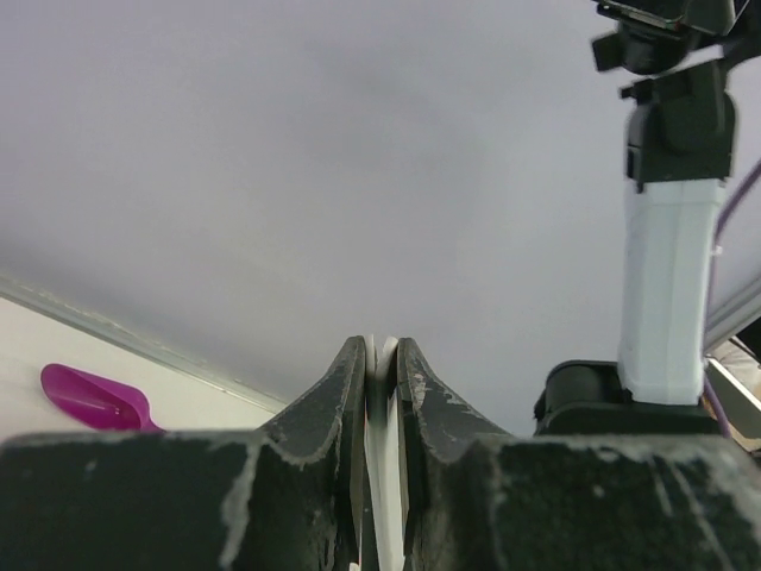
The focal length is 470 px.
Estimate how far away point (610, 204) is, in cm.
61.7
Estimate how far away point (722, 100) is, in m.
0.29
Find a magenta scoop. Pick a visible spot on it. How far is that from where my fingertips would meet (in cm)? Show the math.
Where the fingertips would meet: at (380, 344), depth ≈ 14.9 cm
Magenta scoop: at (107, 405), depth ≈ 49.8 cm
Forward = object depth - fingertip depth = 49.8 - 14.9 = 34.9 cm
Right of the fingertips ≈ -30.1 cm
Down from the fingertips ≈ 11.1 cm
Total distance = √(forward² + right² + down²) = √(34.9² + (-30.1)² + 11.1²) = 47.4 cm
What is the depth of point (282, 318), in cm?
67.9
